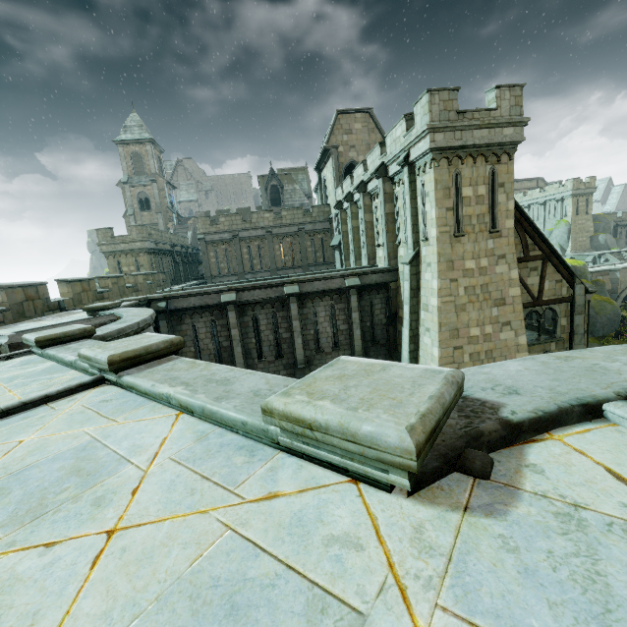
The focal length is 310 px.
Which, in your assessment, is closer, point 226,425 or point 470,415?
point 470,415

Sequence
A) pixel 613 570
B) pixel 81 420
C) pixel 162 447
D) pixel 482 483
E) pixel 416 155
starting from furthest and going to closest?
pixel 416 155 → pixel 81 420 → pixel 162 447 → pixel 482 483 → pixel 613 570

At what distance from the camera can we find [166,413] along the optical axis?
280 centimetres

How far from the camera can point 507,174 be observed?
12.9m

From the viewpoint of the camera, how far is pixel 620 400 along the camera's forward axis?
2.01m

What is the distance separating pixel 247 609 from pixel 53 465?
6.20ft

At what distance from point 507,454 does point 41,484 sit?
9.31 ft

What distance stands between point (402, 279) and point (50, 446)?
15971 mm

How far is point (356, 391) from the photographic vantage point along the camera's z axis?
1889 mm

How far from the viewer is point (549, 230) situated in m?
49.7

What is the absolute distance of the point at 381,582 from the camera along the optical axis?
117cm

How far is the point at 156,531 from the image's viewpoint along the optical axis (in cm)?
152

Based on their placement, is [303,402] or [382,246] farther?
[382,246]

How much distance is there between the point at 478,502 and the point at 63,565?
6.22 feet

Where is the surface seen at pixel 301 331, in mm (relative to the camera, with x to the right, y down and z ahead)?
(-648, 966, 16735)

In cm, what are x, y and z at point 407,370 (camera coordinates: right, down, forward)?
(63, 39, 211)

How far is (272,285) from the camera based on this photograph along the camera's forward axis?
16344mm

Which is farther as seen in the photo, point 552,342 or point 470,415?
point 552,342

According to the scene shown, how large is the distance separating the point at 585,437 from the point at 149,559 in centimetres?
238

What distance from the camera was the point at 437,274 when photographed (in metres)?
13.1

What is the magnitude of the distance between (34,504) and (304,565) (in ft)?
5.44

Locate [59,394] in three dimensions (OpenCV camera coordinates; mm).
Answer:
(-2783, 888, 3448)

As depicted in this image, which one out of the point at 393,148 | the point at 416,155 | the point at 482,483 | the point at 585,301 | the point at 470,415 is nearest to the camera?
the point at 482,483
